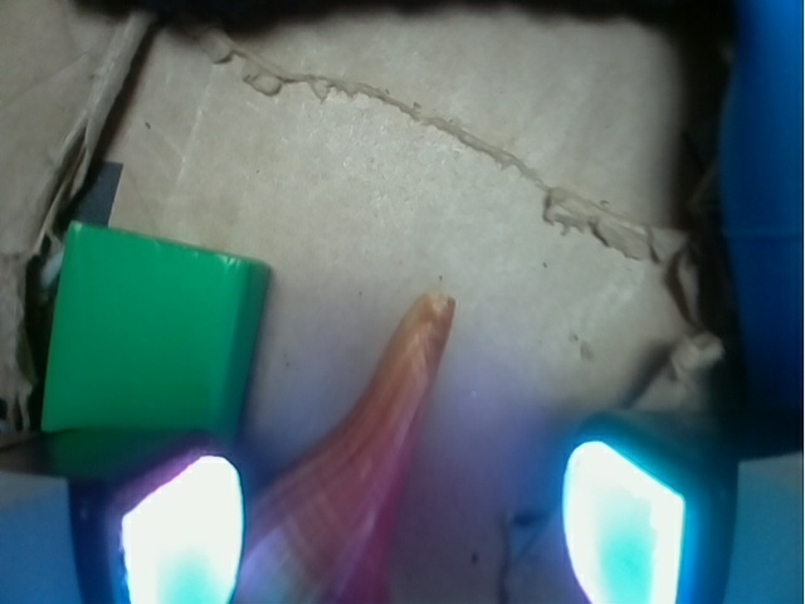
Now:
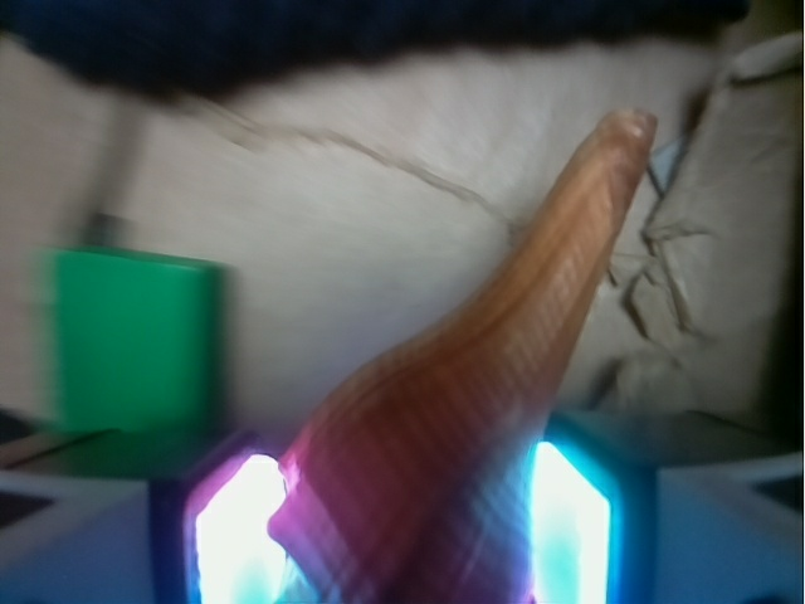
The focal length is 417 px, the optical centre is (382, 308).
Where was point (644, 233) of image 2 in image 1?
[684, 208]
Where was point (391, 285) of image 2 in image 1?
[417, 252]
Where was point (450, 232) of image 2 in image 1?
[485, 196]
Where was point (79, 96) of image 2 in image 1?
[75, 26]
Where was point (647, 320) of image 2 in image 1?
[687, 302]
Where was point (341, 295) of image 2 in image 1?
[360, 261]
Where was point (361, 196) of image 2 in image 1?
[388, 152]
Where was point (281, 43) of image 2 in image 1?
out of view
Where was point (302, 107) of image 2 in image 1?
[328, 51]
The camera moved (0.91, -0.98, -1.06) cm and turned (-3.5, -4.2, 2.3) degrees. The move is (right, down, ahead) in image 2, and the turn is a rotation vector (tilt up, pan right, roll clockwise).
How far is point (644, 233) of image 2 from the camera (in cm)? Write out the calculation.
In image 1: (684, 208)
Lens distortion: too large to triangulate
Estimated depth ≈ 7.7 cm
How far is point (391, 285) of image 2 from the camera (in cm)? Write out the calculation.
In image 1: (417, 252)
Lens distortion: small
With the camera's turn undone = (417, 252) rotated by (3.5, 4.2, -2.3) degrees = (446, 223)
Parallax in y = 223 − 285 = -62 px
Pixels from centre = 223 − 308 = -85 px
Depth = (focal length × move down − pixels from centre × move ahead) ÷ parallax = (417 × (-0.98) − (-85) × (-1.06)) ÷ (-62) = (-408.66 − 90.1) ÷ (-62) = -498.76 ÷ (-62) = 8.0 cm
